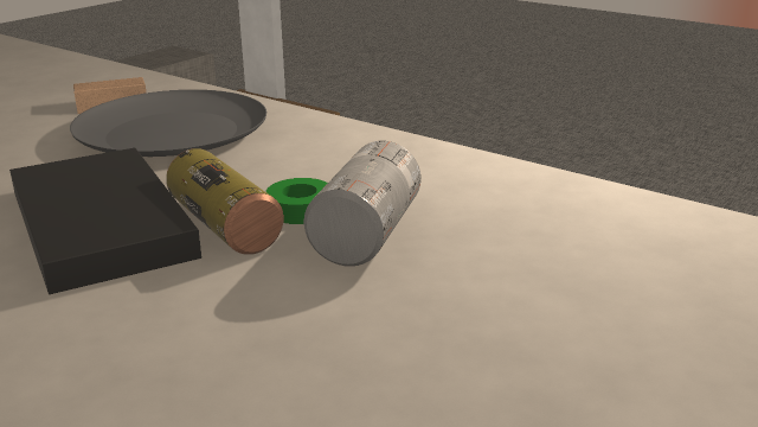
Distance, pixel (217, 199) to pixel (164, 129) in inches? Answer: 12.5
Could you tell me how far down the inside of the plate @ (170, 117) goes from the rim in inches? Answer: 0.7
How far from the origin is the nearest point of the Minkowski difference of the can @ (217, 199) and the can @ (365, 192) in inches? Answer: 1.0
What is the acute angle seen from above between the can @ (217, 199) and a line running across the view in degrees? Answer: 56
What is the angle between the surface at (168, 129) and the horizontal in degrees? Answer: 0
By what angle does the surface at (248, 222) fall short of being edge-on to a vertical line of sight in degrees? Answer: 0
